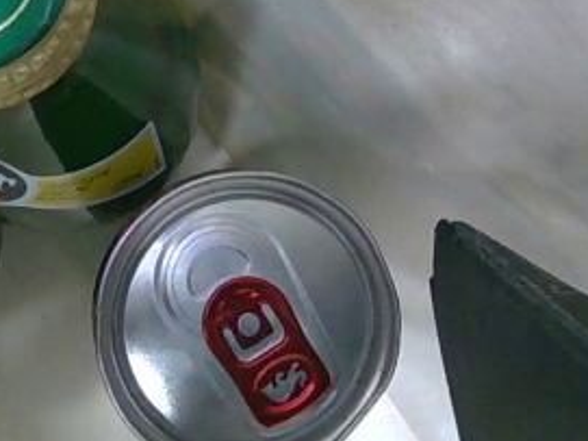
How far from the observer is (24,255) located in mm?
264

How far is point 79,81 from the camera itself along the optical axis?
5.22 inches

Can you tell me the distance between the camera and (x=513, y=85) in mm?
89

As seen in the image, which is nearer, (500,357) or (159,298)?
(500,357)

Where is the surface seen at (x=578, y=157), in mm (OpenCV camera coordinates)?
(30, -7, 92)

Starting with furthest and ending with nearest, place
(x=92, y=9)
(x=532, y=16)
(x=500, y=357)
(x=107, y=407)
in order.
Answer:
(x=107, y=407)
(x=500, y=357)
(x=92, y=9)
(x=532, y=16)

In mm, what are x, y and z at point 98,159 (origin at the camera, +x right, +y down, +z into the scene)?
(-35, -11, 150)

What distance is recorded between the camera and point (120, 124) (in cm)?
14.8

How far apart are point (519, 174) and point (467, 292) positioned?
0.079ft

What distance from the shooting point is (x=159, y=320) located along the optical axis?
0.143 m

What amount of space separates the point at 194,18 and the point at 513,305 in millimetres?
101

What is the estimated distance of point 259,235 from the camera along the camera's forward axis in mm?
144

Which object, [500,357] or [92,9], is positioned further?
[500,357]

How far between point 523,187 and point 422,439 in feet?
0.605

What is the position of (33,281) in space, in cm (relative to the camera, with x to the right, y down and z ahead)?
(-8.2, 1.9, 26.5)

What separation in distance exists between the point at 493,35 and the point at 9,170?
92mm

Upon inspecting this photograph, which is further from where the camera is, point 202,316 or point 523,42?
point 202,316

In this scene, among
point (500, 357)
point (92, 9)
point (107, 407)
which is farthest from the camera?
point (107, 407)

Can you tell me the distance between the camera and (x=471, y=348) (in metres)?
0.128

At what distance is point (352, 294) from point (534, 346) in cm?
4.9

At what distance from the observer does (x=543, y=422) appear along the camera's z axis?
0.100m

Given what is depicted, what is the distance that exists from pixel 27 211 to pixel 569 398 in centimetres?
11.2

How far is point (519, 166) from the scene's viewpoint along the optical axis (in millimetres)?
110
